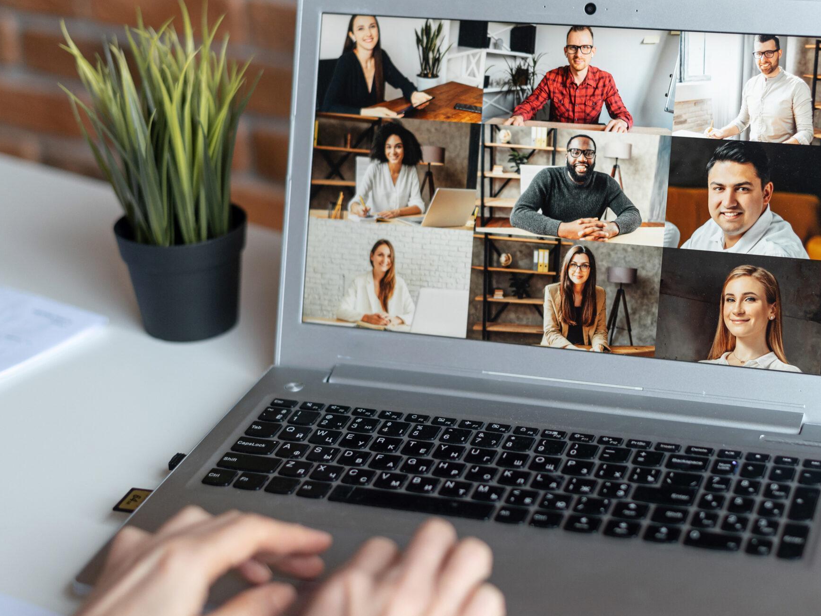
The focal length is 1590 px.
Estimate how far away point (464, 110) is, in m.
0.988
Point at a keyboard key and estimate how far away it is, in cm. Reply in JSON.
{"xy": [413, 502], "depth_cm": 87.3}
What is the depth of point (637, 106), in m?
0.960
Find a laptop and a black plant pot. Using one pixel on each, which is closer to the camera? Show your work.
Laptop: pixel (615, 436), depth ≈ 92.7 cm
Black plant pot: pixel (186, 281), depth ≈ 105.3 cm
Comparison: 92.7 < 105.3
Closer: laptop
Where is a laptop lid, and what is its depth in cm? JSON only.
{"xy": [649, 180], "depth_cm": 95.9}
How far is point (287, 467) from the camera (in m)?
0.906
